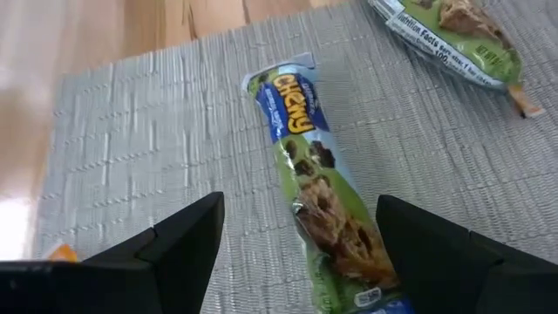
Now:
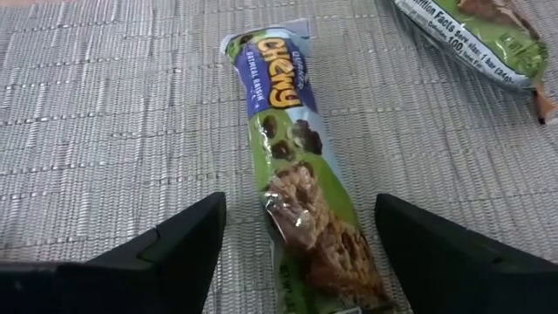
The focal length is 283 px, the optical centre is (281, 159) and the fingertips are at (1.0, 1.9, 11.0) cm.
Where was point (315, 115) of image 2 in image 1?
[327, 134]
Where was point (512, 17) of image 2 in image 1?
[486, 29]
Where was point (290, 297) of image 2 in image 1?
[323, 284]
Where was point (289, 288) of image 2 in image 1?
[320, 277]
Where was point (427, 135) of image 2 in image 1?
[426, 137]
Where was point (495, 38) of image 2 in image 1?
[473, 50]
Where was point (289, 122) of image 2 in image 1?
[305, 144]
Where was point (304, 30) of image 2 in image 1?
[310, 61]
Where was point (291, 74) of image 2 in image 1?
[303, 104]
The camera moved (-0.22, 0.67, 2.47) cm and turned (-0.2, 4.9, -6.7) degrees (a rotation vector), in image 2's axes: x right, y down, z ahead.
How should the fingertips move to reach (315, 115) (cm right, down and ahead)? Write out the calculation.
Same point in image 1: (327, 134)
Lens distortion: small
Without the rotation = (327, 134) rotated by (0.2, -4.9, 6.7) degrees = (305, 137)
Disparity in y = 137 - 115 = 22 px
Pixels from centre = 137 - 159 = -22 px
Depth = (focal length × move down - pixels from centre × move ahead) / disparity = (283 × 0.67 - (-22) × 2.47) / 22 = (189.61 - (-54.34)) / 22 = 243.95 / 22 = 11.1 cm
Right of the camera = (x - centre x) × depth / focal length = (315 - 281) × 11.1 / 283 = 1.3 cm
Down from the camera = (y - centre y) × depth / focal length = (115 - 159) × 11.1 / 283 = -1.7 cm
Offset = (right, down, depth) - fingertips = (1.3, -1.7, 11.1) - (1.0, 1.9, 11.0) = (0.3, -3.6, 0.1) cm
Would closing now pinch that exact spot? no
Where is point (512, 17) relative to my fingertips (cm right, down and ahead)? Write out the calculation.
Same point in image 1: (486, 29)
Lens distortion: small
Without the rotation = (486, 29) rotated by (0.2, -4.9, 6.7) degrees = (464, 57)
Disparity in x = 464 - 512 = -48 px
Pixels from centre = 464 - 281 = 183 px
Depth = (focal length × move right - pixels from centre × move ahead) / disparity = (283 × (-0.22) - 183 × 2.47) / (-48) = (-62.26 - 452.01) / (-48) = -514.27 / (-48) = 10.7 cm
Right of the camera = (x - centre x) × depth / focal length = (512 - 281) × 10.7 / 283 = 8.7 cm
Down from the camera = (y - centre y) × depth / focal length = (17 - 159) × 10.7 / 283 = -5.4 cm
Offset = (right, down, depth) - fingertips = (8.7, -5.4, 10.7) - (1.0, 1.9, 11.0) = (7.7, -7.3, -0.3) cm
Would closing now pinch that exact spot? no
